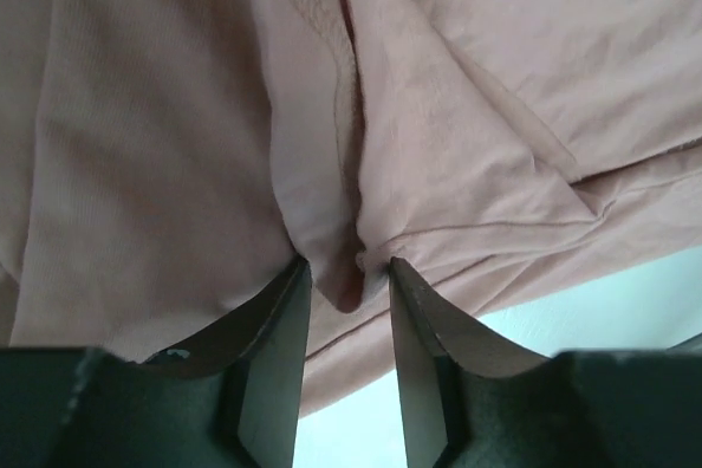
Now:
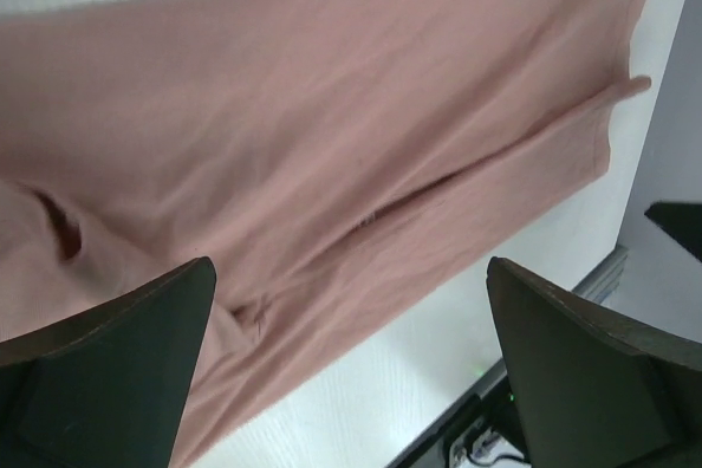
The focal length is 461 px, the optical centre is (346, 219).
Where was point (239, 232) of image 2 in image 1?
[637, 85]
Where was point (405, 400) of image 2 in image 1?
hidden
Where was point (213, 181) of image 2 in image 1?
[663, 8]
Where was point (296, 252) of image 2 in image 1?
[651, 137]
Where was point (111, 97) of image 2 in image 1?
out of view
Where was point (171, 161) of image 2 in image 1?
out of view
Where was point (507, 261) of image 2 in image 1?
on the gripper
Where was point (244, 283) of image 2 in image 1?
[604, 147]
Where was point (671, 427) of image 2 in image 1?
on the gripper
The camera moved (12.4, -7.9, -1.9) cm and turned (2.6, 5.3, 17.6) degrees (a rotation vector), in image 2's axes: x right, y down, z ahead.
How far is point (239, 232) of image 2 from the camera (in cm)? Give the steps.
Match in image 1: (637, 85)
Lens distortion: too large to triangulate
Estimated depth: about 20.4 cm
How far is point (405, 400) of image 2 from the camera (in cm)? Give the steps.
Match in image 1: hidden, so can't triangulate
Estimated depth: about 39.4 cm
